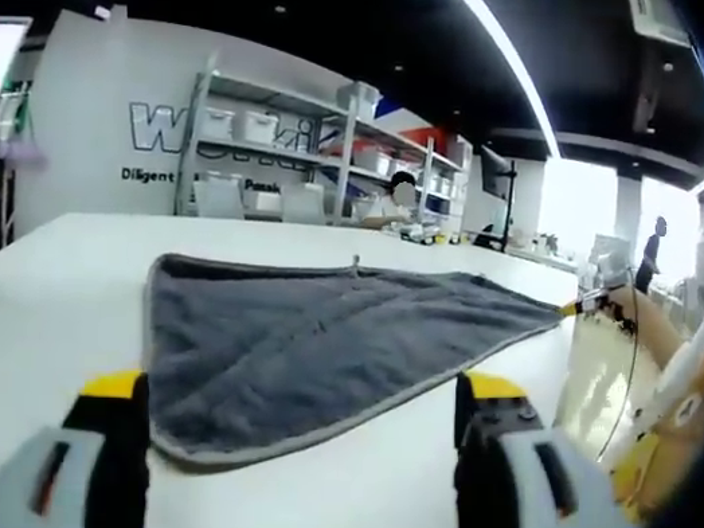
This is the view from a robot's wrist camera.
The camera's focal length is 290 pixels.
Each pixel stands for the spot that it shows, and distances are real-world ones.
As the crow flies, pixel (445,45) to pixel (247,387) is 12ft.
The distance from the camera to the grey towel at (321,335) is 1ft.
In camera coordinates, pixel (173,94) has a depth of 6ft.
